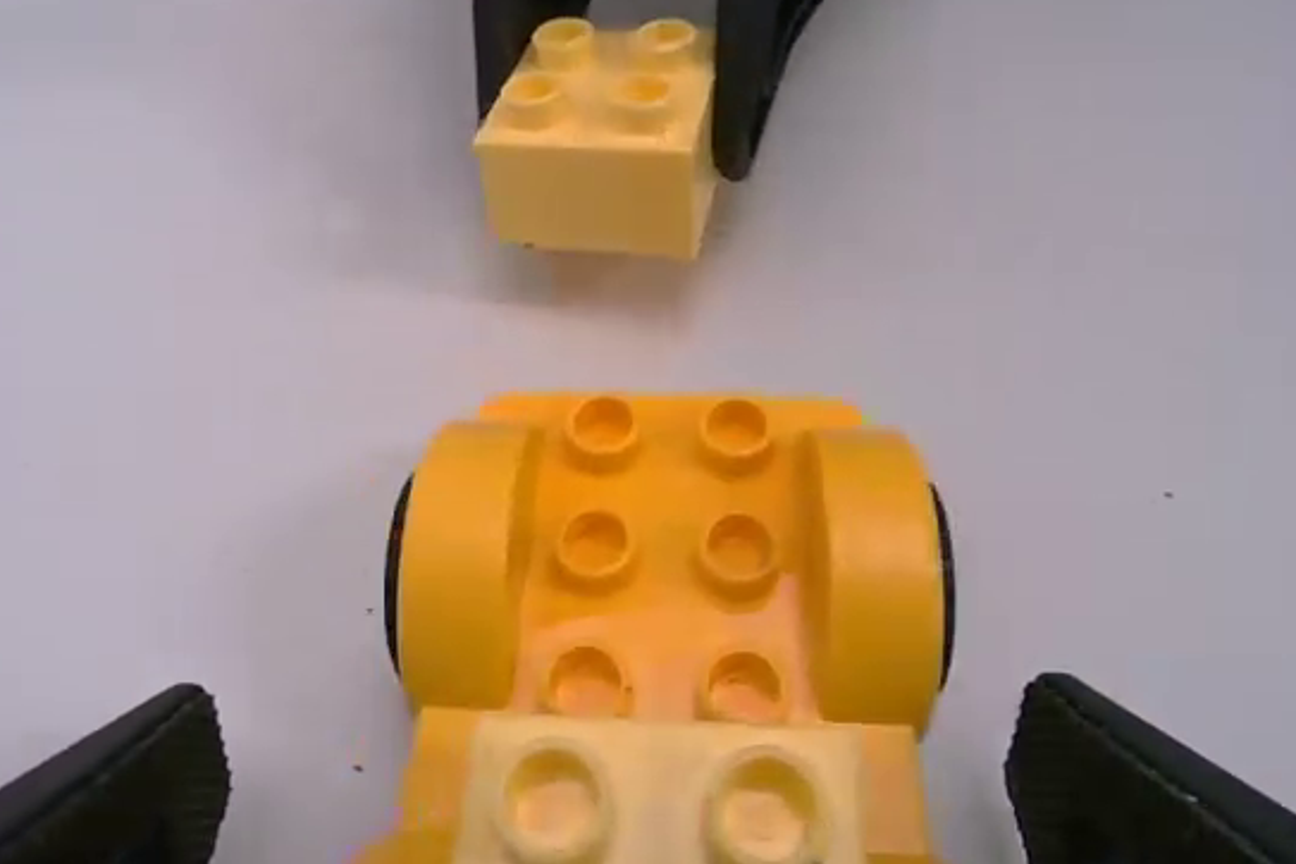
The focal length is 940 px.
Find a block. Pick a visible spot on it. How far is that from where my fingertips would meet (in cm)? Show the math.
Where the fingertips would meet: at (619, 733), depth ≈ 9.5 cm
Block: at (590, 146), depth ≈ 13.3 cm
Forward = object depth - fingertip depth = 13.3 - 9.5 = 3.8 cm
Right of the fingertips ≈ -0.4 cm
Down from the fingertips ≈ -7.0 cm
Straight-line distance = sqrt(forward^2 + right^2 + down^2) = sqrt(3.8^2 + (-0.4)^2 + (-7.0)^2) = 8.0 cm
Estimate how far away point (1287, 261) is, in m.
0.160
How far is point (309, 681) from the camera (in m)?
0.123
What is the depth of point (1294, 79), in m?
0.190
